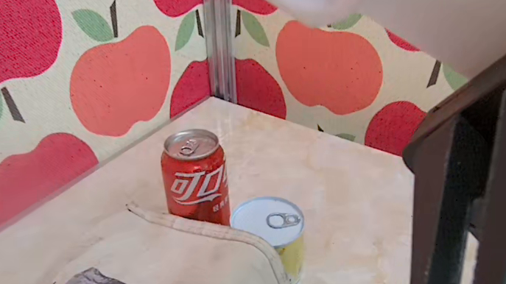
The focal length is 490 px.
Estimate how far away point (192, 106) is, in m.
0.868
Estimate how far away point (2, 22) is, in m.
0.550
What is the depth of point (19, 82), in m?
0.584
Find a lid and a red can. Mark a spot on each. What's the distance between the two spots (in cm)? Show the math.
Lid: pixel (269, 217), depth ≈ 49.4 cm
Red can: pixel (191, 162), depth ≈ 47.3 cm
Difference in the image plane ≈ 8.9 cm
Depth difference = 49.4 - 47.3 = 2.1 cm
Total distance = √(difference in the image plane² + depth difference²) = √(8.9² + 2.1²) = 9.1 cm
